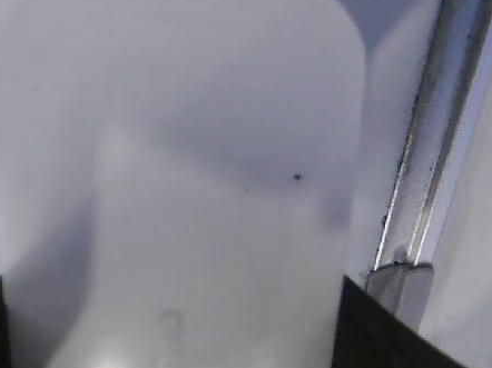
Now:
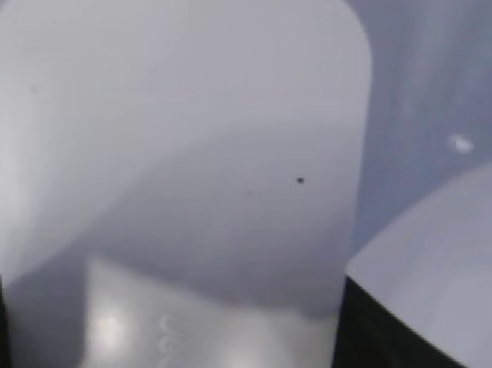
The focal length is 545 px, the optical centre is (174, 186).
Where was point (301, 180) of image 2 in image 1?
moved
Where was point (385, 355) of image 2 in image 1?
on the gripper
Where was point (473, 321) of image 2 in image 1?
out of view
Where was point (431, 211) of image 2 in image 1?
out of view
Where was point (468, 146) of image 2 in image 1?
out of view
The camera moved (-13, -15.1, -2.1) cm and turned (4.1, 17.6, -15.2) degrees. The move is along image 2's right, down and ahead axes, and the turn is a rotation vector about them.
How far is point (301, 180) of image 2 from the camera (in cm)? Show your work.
Same point in image 1: it moved, so can't triangulate
Depth ≈ 9.1 cm
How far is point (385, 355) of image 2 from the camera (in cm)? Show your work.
Same point in image 1: it moves with the camera, so can't triangulate
Depth ≈ 8.2 cm
